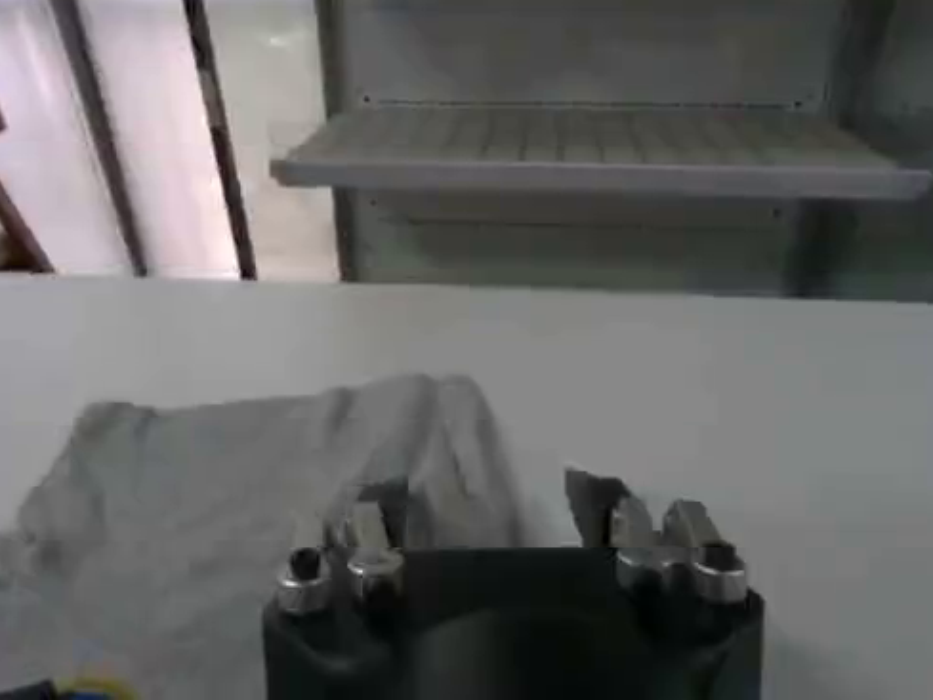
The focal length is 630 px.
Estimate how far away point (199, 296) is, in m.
0.393
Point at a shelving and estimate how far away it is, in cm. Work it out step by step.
Pixel: (722, 153)
Edges: (304, 144), (882, 156)
Size in pixels = √((882 - 304)² + (156 - 144)²) = 578 px
True size ≈ 85.9 cm
Distance from the camera = focal length × true size / size in pixels = 630 × 85.9 / 578 = 93.6 cm
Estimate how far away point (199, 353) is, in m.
0.333
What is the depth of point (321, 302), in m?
0.384
